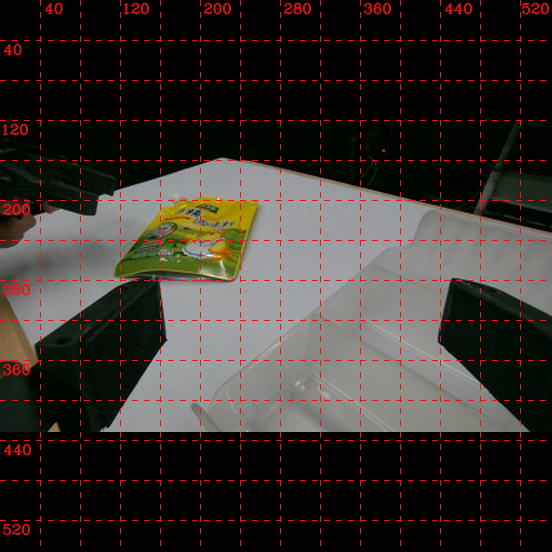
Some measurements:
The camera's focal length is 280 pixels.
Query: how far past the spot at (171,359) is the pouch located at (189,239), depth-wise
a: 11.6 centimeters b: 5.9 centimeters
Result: a
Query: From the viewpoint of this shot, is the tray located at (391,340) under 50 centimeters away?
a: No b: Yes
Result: b
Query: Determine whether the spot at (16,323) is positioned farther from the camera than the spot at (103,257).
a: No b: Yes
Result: a
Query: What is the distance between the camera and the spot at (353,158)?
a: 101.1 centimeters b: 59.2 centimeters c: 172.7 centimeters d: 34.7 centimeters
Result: c
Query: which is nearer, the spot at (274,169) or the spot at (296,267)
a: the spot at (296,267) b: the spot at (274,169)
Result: a
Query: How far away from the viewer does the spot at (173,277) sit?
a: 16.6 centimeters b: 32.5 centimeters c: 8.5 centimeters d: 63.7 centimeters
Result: b
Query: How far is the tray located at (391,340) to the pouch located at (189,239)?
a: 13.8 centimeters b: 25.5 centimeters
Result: b
